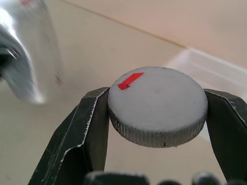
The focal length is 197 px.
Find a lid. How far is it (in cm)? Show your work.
Location: (157, 104)
Edges: (108, 107), (207, 107)
Size in pixels = 207 - 108 = 99 px
Physical size ≈ 4.5 cm
Depth = focal length * physical size / size in pixels = 197 * 4.5 / 99 = 9.0 cm
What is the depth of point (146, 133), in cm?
7.7
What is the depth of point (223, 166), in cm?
7.7
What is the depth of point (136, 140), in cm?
8.1
